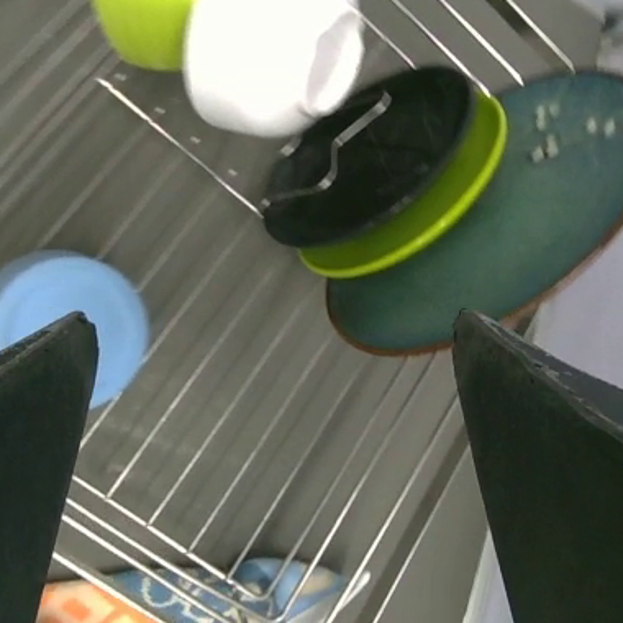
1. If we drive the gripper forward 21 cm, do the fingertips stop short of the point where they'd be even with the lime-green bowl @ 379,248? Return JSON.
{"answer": false}
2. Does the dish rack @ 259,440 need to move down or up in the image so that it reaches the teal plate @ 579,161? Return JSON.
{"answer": "up"}
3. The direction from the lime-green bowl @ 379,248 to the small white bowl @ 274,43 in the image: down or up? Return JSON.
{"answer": "up"}
